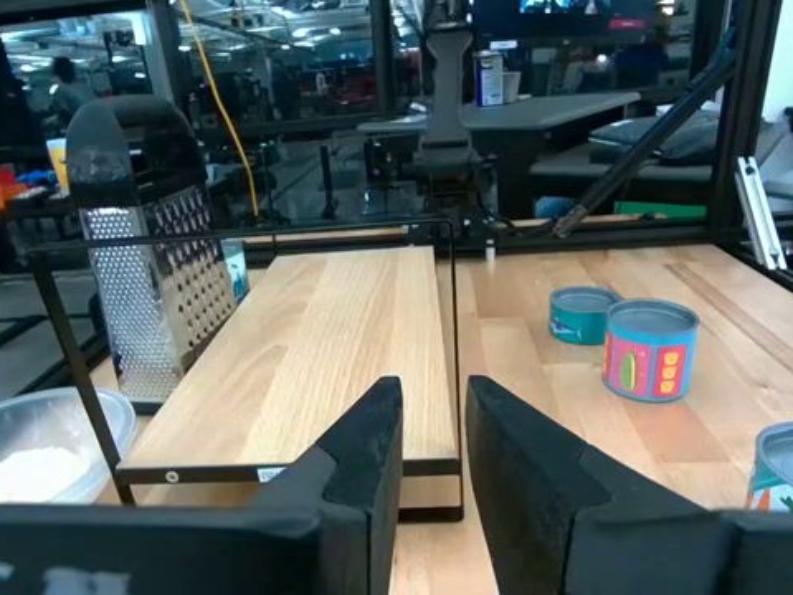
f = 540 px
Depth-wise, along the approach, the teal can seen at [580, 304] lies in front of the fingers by thirty-eight centimetres.
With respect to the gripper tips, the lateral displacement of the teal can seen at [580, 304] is eighteen centimetres to the right.
